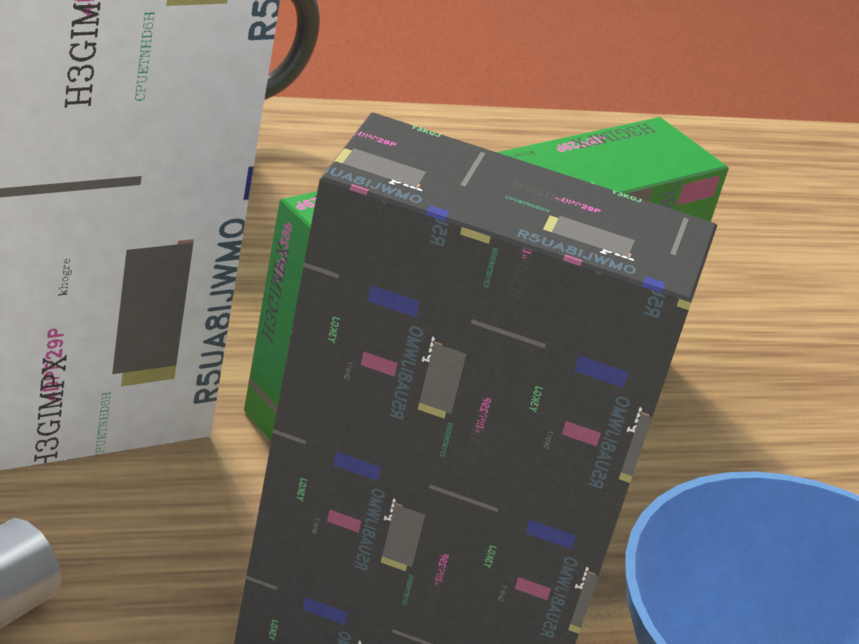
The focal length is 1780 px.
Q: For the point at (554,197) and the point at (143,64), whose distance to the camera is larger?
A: the point at (143,64)
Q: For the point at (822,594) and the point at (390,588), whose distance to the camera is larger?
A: the point at (822,594)
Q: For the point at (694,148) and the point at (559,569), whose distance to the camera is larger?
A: the point at (694,148)
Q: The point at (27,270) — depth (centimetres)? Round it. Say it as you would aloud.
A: fifty-four centimetres
